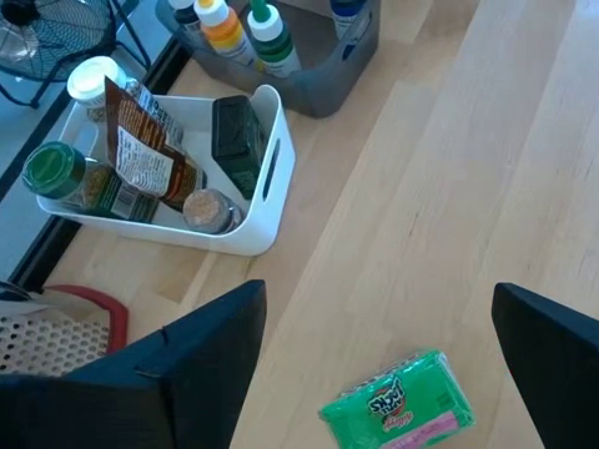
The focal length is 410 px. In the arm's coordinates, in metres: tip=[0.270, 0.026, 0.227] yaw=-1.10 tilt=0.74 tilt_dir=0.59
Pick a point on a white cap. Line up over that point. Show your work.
White cap: at (85, 80)
Spot straight below the gripper: (387, 361)
Offset right in the image: about -0.233 m
Offset up in the image: about 0.210 m
Image right, in the arm's axes = (cos(yaw), sin(yaw)) = (cos(-1.10), sin(-1.10)) = (0.454, -0.891)
Image up, in the arm's axes = (-sin(yaw), cos(yaw)) = (0.891, 0.454)
Move = offset right * image right + offset up * image up = -0.233 * (0.454, -0.891) + 0.210 * (0.891, 0.454) = (0.081, 0.303) m
Goal = tip + move = (0.270, 0.026) + (0.081, 0.303) = (0.351, 0.329) m
Distance to move = sqrt(0.081^2 + 0.303^2) = 0.314 m
Lined up to begin with (within 0.02 m)? 0.314 >= 0.02, so no
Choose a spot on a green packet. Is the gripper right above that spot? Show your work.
Green packet: at (404, 409)
Spot straight below the gripper: (387, 361)
Offset right in the image: about 0.010 m
Offset up in the image: about -0.035 m
Image right, in the arm's axes = (cos(yaw), sin(yaw)) = (cos(-1.10), sin(-1.10)) = (0.454, -0.891)
Image up, in the arm's axes = (-sin(yaw), cos(yaw)) = (0.891, 0.454)
Move = offset right * image right + offset up * image up = 0.010 * (0.454, -0.891) + (-0.035) * (0.891, 0.454) = (-0.027, -0.025) m
Goal = tip + move = (0.270, 0.026) + (-0.027, -0.025) = (0.243, 0.001) m
Distance to move = sqrt((-0.027)^2 + (-0.025)^2) = 0.037 m
Lined up (within 0.02 m)? 0.037 >= 0.02, so no
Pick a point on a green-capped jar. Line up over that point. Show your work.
Green-capped jar: at (66, 176)
Spot straight below the gripper: (387, 361)
Offset right in the image: about -0.230 m
Offset up in the image: about 0.125 m
Image right, in the arm's axes = (cos(yaw), sin(yaw)) = (cos(-1.10), sin(-1.10)) = (0.454, -0.891)
Image up, in the arm's axes = (-sin(yaw), cos(yaw)) = (0.891, 0.454)
Move = offset right * image right + offset up * image up = -0.230 * (0.454, -0.891) + 0.125 * (0.891, 0.454) = (0.007, 0.262) m
Goal = tip + move = (0.270, 0.026) + (0.007, 0.262) = (0.277, 0.288) m
Distance to move = sqrt(0.007^2 + 0.262^2) = 0.262 m
Lined up to begin with (within 0.02 m)? 0.262 >= 0.02, so no
